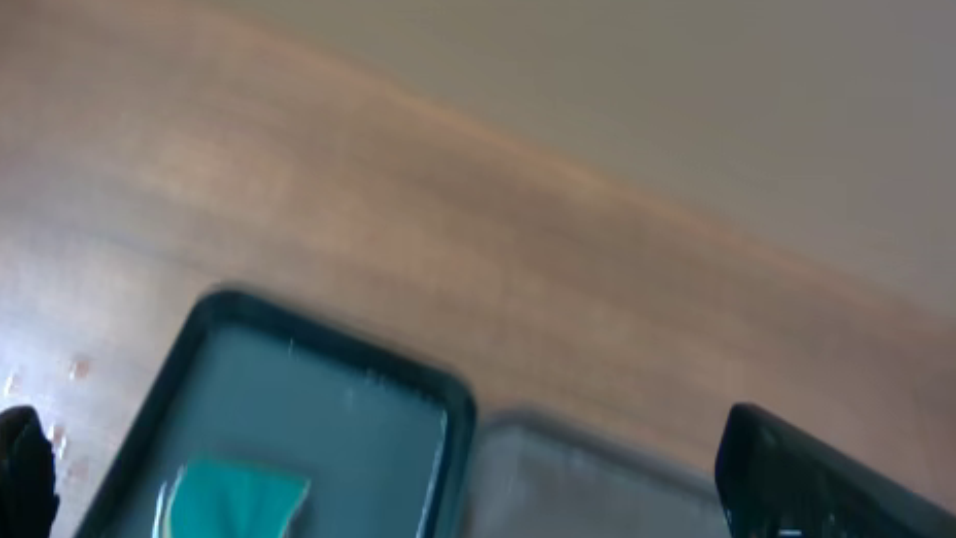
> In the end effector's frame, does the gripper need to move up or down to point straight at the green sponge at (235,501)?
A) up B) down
B) down
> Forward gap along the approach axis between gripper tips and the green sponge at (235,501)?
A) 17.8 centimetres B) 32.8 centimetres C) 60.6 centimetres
A) 17.8 centimetres
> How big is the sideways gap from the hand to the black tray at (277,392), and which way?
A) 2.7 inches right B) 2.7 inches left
B) 2.7 inches left
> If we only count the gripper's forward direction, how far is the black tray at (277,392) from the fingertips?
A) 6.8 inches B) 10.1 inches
B) 10.1 inches
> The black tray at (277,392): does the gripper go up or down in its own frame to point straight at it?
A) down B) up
A) down
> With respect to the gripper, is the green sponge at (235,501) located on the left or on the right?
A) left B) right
A) left
